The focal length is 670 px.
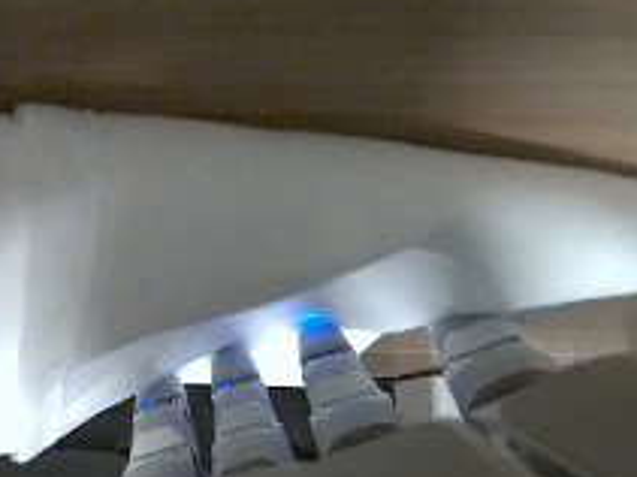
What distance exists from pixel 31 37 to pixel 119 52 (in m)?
0.012

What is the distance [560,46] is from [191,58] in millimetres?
48

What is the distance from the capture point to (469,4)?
9.5 centimetres

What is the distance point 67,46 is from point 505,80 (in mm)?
64

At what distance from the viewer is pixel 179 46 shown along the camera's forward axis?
0.305 feet

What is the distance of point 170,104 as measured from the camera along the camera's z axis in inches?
4.08

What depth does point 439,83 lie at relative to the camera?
0.114 m

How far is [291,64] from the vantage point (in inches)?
4.02

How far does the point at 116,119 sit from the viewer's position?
0.327 feet

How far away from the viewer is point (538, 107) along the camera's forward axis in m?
0.126

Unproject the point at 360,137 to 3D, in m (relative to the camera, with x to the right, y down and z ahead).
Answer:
(0.005, -0.015, 0.120)

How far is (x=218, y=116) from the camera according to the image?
0.356 feet

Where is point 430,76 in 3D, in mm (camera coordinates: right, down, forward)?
(14, -21, 111)

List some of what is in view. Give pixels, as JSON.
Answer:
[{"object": "napkin", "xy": [249, 252]}]
